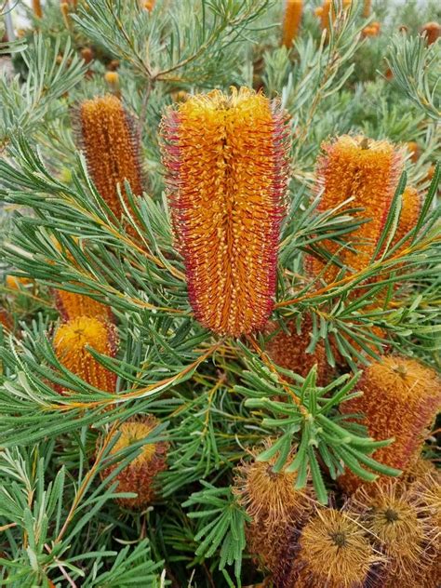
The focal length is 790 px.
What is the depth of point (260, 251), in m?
0.520
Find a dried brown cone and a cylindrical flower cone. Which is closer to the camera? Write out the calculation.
Dried brown cone: at (270, 507), depth ≈ 55.4 cm
Cylindrical flower cone: at (227, 202), depth ≈ 49.8 cm
Comparison: 49.8 < 55.4
Closer to the camera: cylindrical flower cone
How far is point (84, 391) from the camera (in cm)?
50.0
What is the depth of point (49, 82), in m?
0.741
